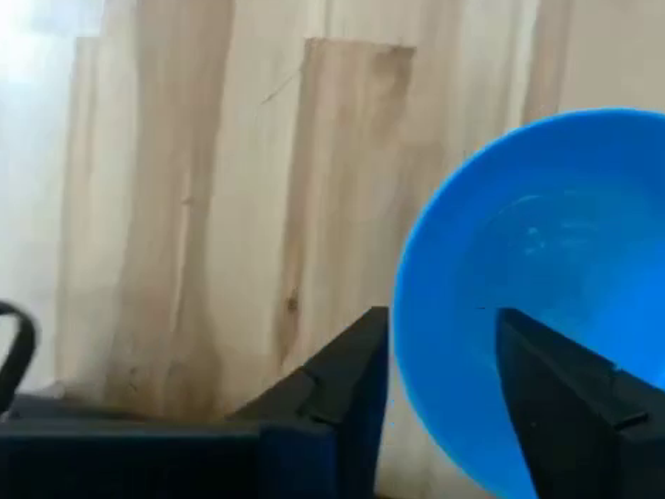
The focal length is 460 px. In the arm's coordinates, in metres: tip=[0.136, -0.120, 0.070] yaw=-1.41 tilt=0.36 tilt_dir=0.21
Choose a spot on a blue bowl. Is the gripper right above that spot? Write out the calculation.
Blue bowl: pixel (621, 277)
Where the gripper would land: (430, 309)
Offset right in the image ~ 0.071 m
Offset up in the image ~ 0.010 m
Image right, in the arm's axes = (cos(yaw), sin(yaw)) = (cos(-1.41), sin(-1.41)) = (0.160, -0.987)
Image up, in the arm's axes = (-sin(yaw), cos(yaw)) = (0.987, 0.160)
Move = offset right * image right + offset up * image up = 0.071 * (0.160, -0.987) + 0.010 * (0.987, 0.160) = (0.021, -0.068) m
Target = tip + move = (0.136, -0.120) + (0.021, -0.068) = (0.157, -0.188) m
Distance to move = sqrt(0.021**2 + (-0.068)**2) = 0.071 m
Lined up (within 0.02 m)? 0.071 >= 0.02, so no
